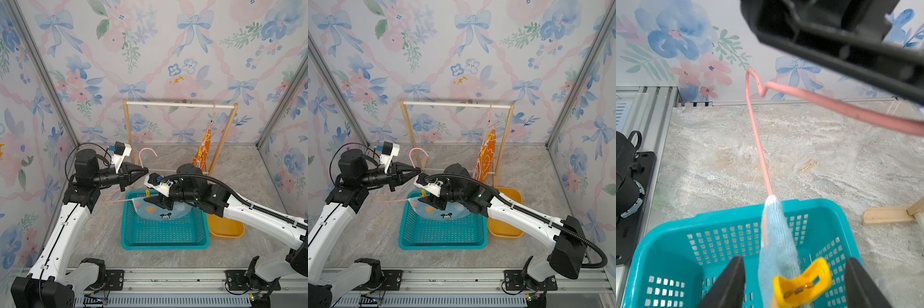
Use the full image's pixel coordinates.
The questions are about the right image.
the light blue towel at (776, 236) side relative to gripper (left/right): Left.
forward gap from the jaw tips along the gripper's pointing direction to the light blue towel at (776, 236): 37 mm.
